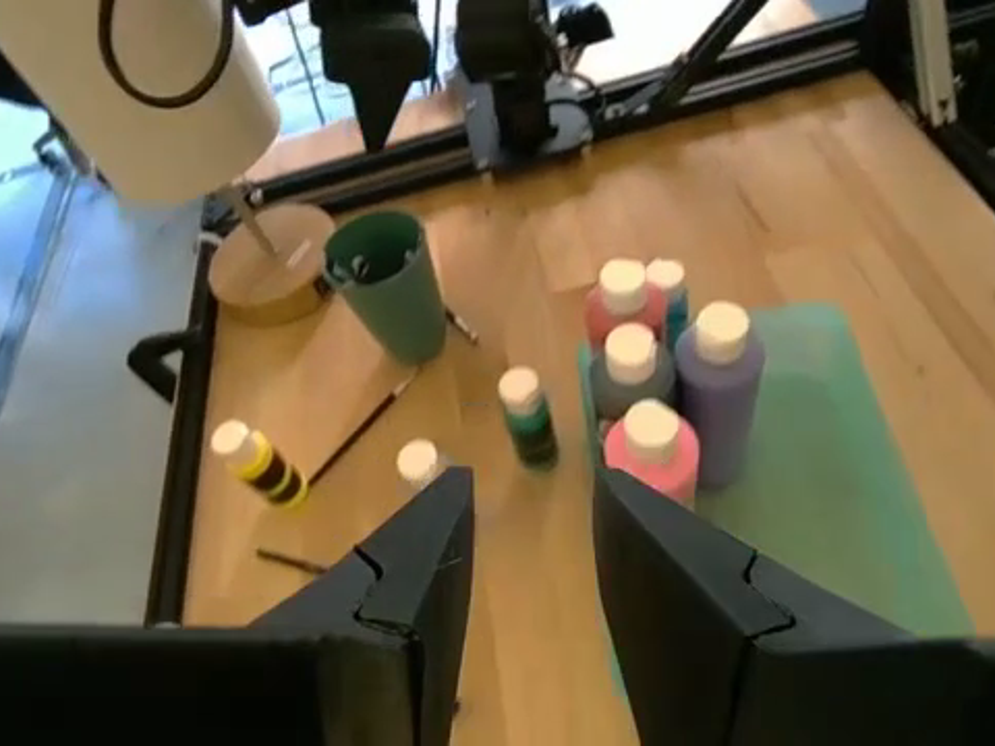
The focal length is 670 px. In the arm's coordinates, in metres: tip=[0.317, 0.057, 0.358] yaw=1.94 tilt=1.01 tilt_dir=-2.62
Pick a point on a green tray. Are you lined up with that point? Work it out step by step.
Green tray: at (819, 504)
Spot straight below the gripper: below the picture
Error right in the picture ≈ 0.147 m
Error up in the picture ≈ 0.155 m
Picture right, in the arm's axes = (cos(yaw), sin(yaw)) = (cos(1.94), sin(1.94)) = (-0.361, 0.933)
Picture up, in the arm's axes = (-sin(yaw), cos(yaw)) = (-0.933, -0.361)
Move = error right × picture right + error up × picture up = 0.147 × (-0.361, 0.933) + 0.155 × (-0.933, -0.361) = (-0.198, 0.081) m
New position = tip + move = (0.317, 0.057) + (-0.198, 0.081) = (0.119, 0.138) m
Length of the move = √((-0.198)² + 0.081²) = 0.214 m
Lined up (within 0.02 m)? 0.214 ≥ 0.02, so no
